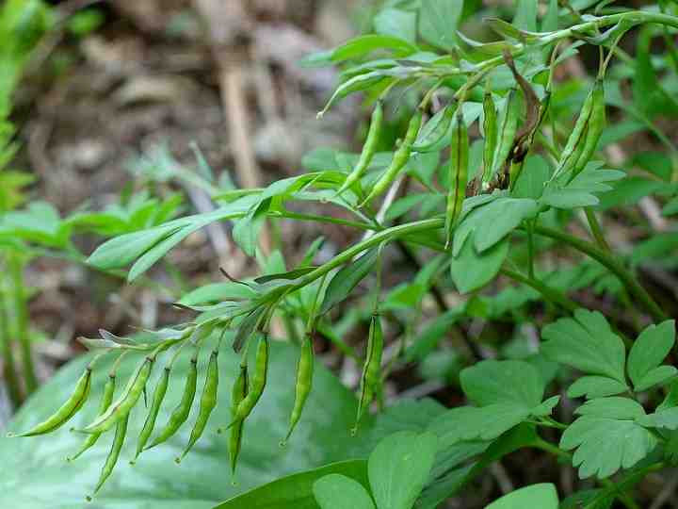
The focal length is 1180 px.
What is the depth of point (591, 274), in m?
0.293
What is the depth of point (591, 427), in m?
0.206
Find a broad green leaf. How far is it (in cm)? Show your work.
Location: (477, 422)
Edge pixels: (431, 431), (529, 412)
Size in pixels = sqrt((529 - 431)^2 + (431 - 412)^2) = 100 px
Actual size ≈ 1.8 cm
Depth = focal length * actual size / size in pixels = 1180 * 1.8 / 100 = 21.2 cm
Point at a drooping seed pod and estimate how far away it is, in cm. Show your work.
Location: (457, 174)
Edge pixels: (448, 245), (460, 108)
Size in pixels = sqrt((460 - 448)^2 + (245 - 108)^2) = 138 px
Actual size ≈ 2.3 cm
Depth = focal length * actual size / size in pixels = 1180 * 2.3 / 138 = 19.7 cm
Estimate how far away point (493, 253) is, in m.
0.199
